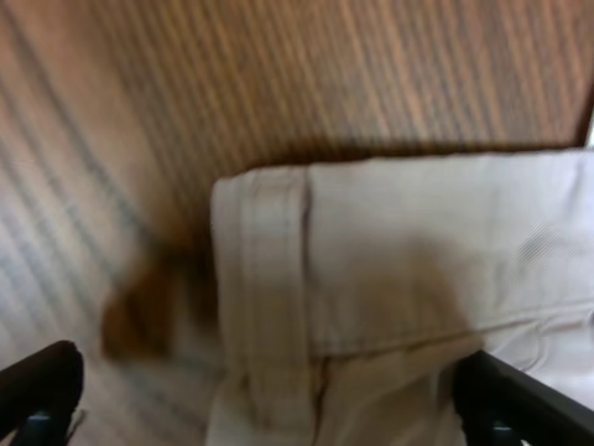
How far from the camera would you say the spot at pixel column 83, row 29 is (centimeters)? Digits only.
8.9
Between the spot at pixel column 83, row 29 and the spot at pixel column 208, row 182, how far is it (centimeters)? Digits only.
4.5
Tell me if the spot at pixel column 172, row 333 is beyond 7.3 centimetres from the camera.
Yep.
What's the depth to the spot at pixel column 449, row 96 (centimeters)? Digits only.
10.4
